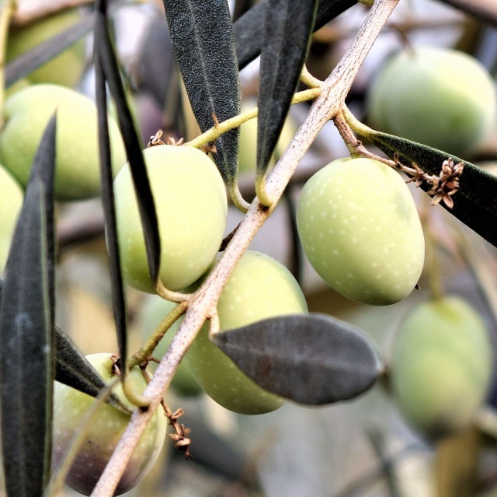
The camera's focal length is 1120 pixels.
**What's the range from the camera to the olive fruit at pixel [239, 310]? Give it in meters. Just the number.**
0.166

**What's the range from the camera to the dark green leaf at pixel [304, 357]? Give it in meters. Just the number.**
0.143

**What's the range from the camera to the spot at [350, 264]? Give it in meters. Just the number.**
0.169

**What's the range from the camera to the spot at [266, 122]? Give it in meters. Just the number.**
0.160

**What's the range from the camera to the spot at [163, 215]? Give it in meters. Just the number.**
0.163

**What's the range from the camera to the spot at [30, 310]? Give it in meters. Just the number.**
0.153

